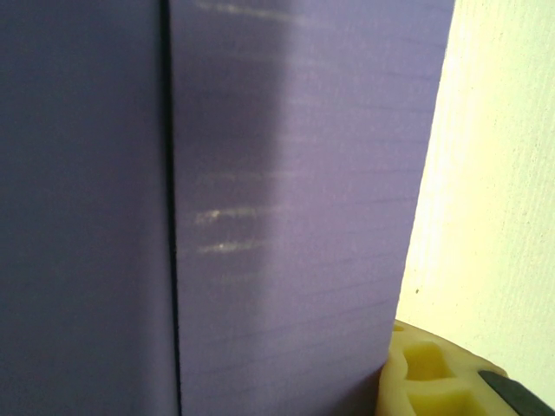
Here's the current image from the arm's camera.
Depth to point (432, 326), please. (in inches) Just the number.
7.2
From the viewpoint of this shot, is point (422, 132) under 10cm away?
Yep.
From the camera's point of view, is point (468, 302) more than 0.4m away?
Nope.
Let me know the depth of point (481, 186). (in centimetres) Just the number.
16.8
